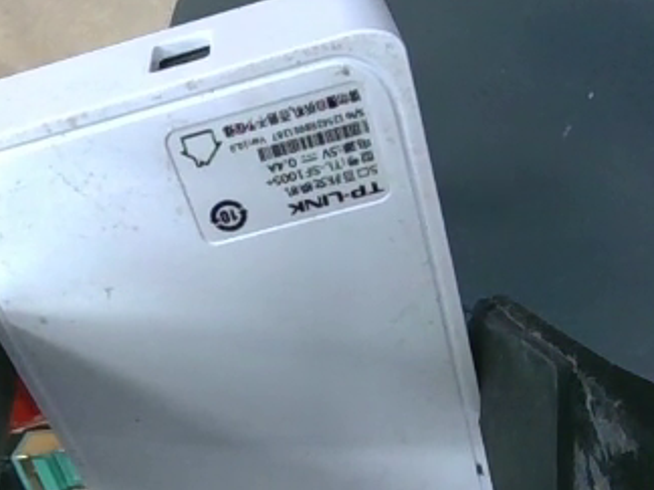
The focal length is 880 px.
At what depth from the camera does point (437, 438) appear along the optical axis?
14.8cm

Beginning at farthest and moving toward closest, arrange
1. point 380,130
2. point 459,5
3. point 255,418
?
point 459,5
point 255,418
point 380,130

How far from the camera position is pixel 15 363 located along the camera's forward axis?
0.134 metres

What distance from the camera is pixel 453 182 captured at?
239 mm

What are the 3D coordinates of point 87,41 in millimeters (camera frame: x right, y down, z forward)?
(-85, -72, 301)

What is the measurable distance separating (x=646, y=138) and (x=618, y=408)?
142mm

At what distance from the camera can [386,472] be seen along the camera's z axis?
0.153 meters

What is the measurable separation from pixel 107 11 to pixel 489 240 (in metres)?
0.154

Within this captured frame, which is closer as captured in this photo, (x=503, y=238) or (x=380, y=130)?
(x=380, y=130)

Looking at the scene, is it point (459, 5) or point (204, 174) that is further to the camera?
point (459, 5)

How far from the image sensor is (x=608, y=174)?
22.7 cm

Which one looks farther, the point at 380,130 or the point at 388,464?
the point at 388,464

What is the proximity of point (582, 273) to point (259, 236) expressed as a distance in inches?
5.34

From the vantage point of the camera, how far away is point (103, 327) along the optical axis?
5.17 inches

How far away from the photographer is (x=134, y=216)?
0.398 ft

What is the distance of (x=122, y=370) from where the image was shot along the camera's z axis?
0.136 m

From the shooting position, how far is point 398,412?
0.145m

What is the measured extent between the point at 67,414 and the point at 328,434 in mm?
43

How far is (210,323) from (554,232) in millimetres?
129

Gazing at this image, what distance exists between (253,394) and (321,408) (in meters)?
0.011

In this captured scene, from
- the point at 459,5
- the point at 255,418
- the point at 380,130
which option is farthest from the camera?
the point at 459,5

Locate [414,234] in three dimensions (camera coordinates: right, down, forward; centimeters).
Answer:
(1.2, -0.1, 12.6)

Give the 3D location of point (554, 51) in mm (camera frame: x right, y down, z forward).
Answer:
(56, -48, 222)
